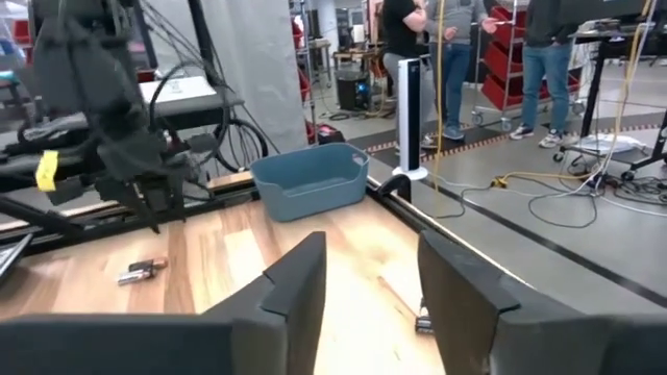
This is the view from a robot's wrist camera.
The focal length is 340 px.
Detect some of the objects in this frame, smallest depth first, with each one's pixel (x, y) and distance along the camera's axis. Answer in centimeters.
silver battery: [138, 275], 45.9 cm
blue-gray plastic bin: [296, 184], 68.6 cm
red plastic bin: [297, 33], 223.7 cm
red plastic bin: [304, 85], 240.0 cm
red plastic bin: [311, 131], 261.1 cm
metal wire rack: [513, 35], 324.3 cm
red plastic bin: [502, 34], 333.7 cm
red plastic bin: [496, 58], 351.1 cm
red plastic bin: [493, 88], 368.2 cm
red plastic bin: [573, 83], 373.6 cm
black computer tower: [353, 89], 487.5 cm

